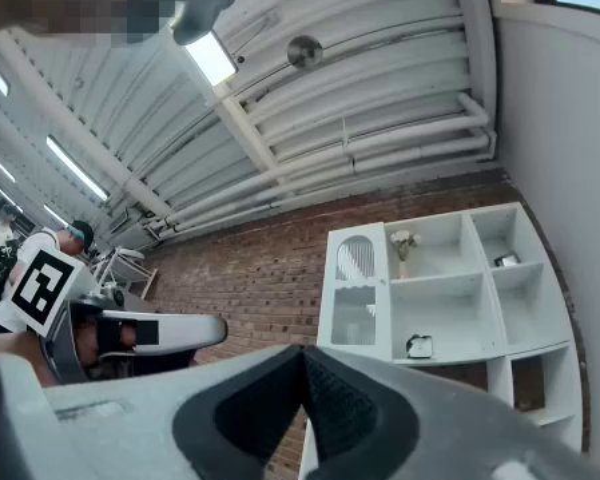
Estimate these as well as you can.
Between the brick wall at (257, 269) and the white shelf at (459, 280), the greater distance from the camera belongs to the brick wall.
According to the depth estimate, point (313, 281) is 1.4 m from the camera.
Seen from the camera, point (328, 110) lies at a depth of 1.5 m.
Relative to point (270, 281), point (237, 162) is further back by 0.5 m.
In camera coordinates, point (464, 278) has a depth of 0.7 m.
